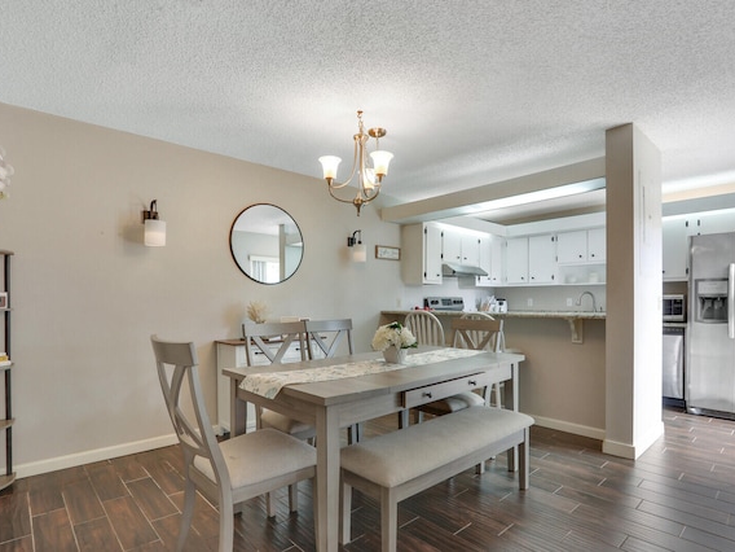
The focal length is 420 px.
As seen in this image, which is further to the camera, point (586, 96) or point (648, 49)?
point (586, 96)

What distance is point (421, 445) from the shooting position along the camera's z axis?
6.57 ft

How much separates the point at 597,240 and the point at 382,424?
392cm

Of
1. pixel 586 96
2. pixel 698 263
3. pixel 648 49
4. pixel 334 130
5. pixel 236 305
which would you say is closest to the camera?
pixel 648 49

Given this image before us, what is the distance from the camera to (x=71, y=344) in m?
2.87

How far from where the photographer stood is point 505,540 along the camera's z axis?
200cm

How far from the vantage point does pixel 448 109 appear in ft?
9.28

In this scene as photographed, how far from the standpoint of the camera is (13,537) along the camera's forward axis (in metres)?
1.99

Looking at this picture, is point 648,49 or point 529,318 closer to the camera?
point 648,49

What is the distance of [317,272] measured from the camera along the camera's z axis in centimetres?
438

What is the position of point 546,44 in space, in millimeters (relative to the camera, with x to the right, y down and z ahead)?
(888, -1149, 2106)

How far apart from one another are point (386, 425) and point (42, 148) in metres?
3.36

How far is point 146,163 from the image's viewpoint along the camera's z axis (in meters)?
3.25

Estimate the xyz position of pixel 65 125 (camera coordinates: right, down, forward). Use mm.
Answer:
(-2129, -1061, 2870)

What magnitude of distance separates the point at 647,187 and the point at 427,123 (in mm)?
1835

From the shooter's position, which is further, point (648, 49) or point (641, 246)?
point (641, 246)

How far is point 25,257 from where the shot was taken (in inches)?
107

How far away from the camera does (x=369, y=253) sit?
492cm

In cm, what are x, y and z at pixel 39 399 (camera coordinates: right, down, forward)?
(-221, 83, 274)

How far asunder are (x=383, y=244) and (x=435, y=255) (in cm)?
72

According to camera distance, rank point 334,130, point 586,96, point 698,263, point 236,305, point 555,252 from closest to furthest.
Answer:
point 586,96, point 334,130, point 236,305, point 698,263, point 555,252

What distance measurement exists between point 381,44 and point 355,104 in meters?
0.65

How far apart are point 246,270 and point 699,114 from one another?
3671 millimetres
